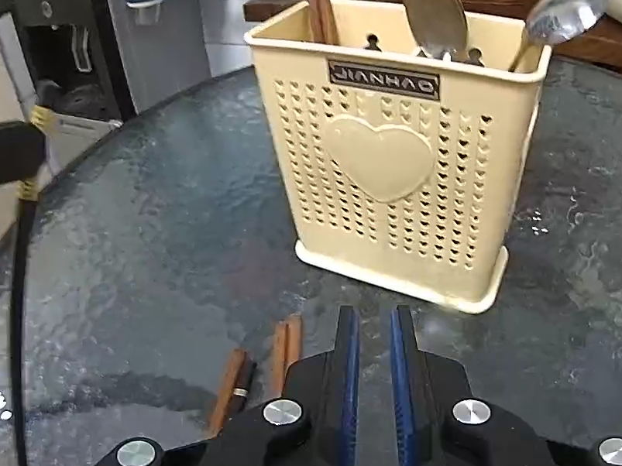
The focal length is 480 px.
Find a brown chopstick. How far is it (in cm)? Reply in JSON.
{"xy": [236, 365], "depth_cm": 25.0}
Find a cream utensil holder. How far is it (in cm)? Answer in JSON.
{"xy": [400, 152], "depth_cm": 22.6}
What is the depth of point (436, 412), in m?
0.082
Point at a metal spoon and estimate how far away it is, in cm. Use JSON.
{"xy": [434, 8], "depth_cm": 23.1}
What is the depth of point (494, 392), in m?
0.237
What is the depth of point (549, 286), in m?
0.292
